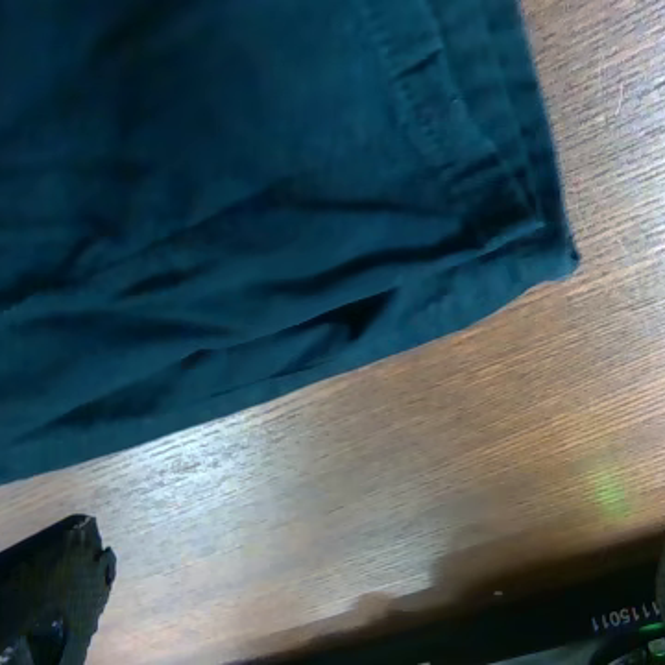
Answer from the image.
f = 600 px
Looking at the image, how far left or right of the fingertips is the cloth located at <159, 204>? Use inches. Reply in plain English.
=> Measured left/right from the fingertips, the cloth located at <159, 204> sits 2.5 inches left.
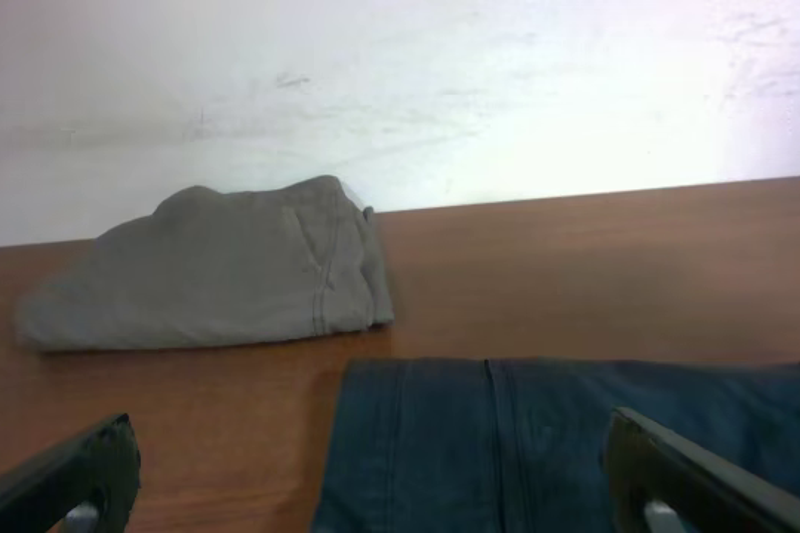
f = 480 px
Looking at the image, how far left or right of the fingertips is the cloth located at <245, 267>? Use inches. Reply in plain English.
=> Measured left/right from the fingertips, the cloth located at <245, 267> sits 4.8 inches left.
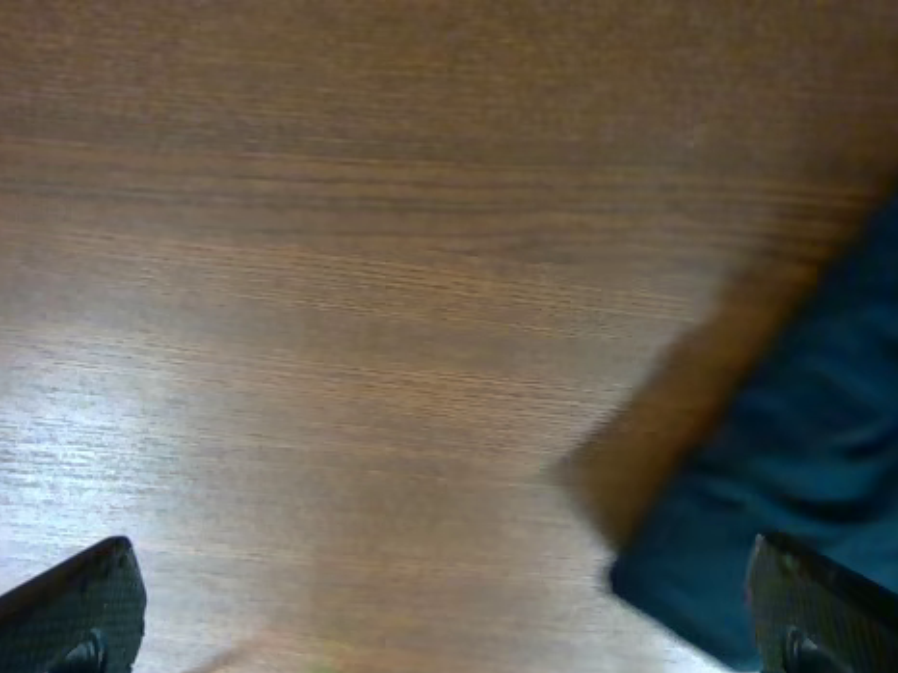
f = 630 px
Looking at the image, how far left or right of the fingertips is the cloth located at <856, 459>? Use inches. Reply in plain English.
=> Measured left/right from the fingertips, the cloth located at <856, 459> sits 7.2 inches right.
